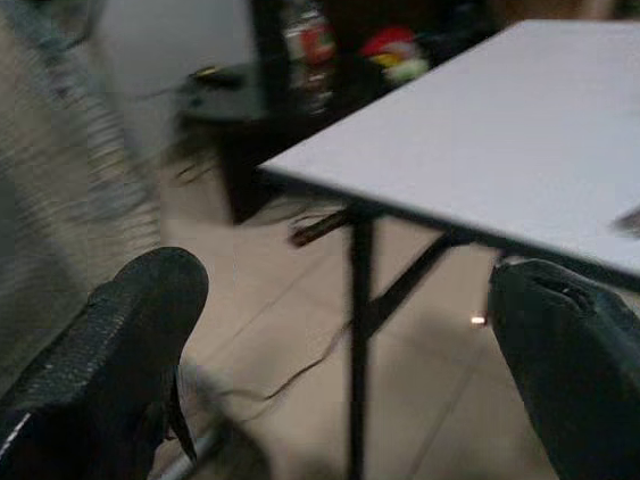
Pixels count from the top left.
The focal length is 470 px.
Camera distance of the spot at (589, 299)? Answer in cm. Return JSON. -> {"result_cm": 7.4}
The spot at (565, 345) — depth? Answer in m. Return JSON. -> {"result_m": 0.075}
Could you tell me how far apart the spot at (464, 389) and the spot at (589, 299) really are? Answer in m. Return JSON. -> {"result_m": 0.938}
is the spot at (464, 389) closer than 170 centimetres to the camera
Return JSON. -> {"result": true}
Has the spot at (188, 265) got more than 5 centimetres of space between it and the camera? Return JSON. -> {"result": true}
